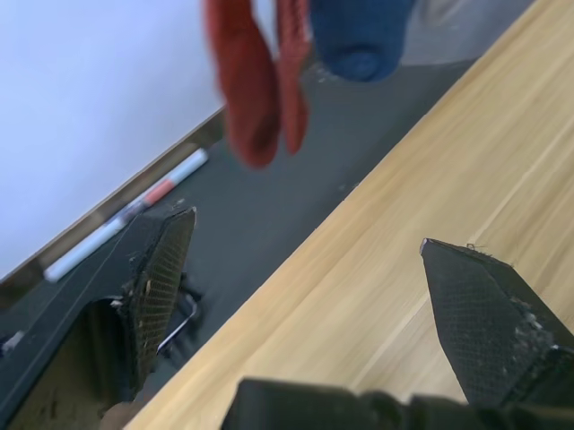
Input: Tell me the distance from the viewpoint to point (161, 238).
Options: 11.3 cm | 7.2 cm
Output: 7.2 cm
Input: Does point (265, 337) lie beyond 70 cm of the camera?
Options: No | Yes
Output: No
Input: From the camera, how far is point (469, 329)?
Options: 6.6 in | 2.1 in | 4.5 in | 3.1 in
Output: 3.1 in
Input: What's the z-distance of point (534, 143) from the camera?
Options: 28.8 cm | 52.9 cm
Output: 28.8 cm
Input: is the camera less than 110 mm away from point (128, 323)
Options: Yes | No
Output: Yes
